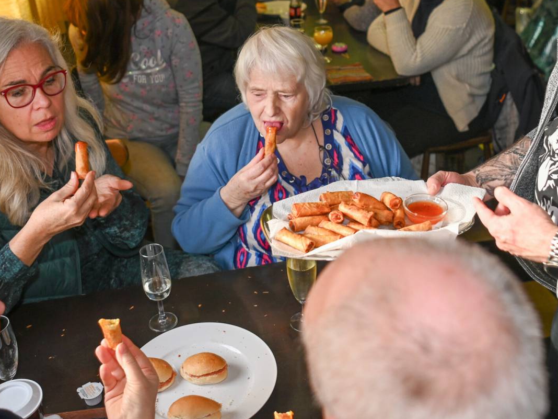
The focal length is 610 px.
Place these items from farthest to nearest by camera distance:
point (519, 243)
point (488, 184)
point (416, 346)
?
1. point (488, 184)
2. point (519, 243)
3. point (416, 346)

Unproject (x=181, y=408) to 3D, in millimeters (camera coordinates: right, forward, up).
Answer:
(-236, 1518, -478)

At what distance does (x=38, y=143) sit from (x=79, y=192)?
1.84 ft

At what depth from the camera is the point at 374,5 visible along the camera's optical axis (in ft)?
15.2

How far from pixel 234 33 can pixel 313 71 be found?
83.3 inches

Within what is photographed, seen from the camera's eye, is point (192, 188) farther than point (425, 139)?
No

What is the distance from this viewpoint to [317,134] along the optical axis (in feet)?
8.40

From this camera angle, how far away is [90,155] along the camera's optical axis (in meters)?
2.42

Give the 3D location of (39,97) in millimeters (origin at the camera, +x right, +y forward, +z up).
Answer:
(-866, 2188, 408)

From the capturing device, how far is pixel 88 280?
246cm

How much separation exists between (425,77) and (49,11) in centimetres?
290

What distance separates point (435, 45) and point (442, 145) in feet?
2.17

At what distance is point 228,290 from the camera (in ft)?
6.49

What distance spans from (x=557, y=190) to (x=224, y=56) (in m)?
3.35

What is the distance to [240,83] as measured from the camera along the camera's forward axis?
2509 millimetres

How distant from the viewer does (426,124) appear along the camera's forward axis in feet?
13.0

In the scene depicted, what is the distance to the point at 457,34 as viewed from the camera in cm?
367

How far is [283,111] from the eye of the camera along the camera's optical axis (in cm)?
243

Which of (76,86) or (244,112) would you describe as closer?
(244,112)

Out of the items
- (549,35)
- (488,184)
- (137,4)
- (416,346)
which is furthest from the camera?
(549,35)

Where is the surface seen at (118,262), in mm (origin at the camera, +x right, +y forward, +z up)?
(-664, 2561, -217)

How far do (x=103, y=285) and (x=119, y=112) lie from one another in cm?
169

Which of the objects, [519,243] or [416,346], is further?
[519,243]
